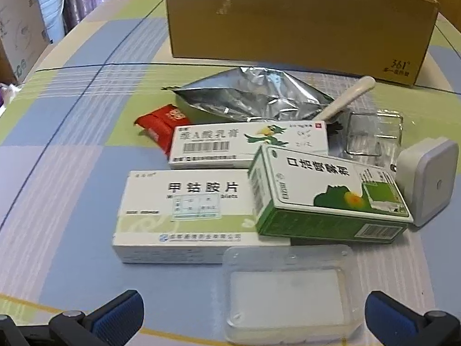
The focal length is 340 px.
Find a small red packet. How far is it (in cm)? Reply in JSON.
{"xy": [164, 122], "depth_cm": 30.9}
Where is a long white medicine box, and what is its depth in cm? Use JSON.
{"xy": [189, 213], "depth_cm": 23.9}
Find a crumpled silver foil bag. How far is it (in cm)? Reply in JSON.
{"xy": [252, 97], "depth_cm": 30.4}
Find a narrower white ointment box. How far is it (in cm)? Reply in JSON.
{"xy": [248, 140], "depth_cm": 27.1}
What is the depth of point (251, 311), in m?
0.224
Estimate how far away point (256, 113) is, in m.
0.304
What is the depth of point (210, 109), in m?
0.305
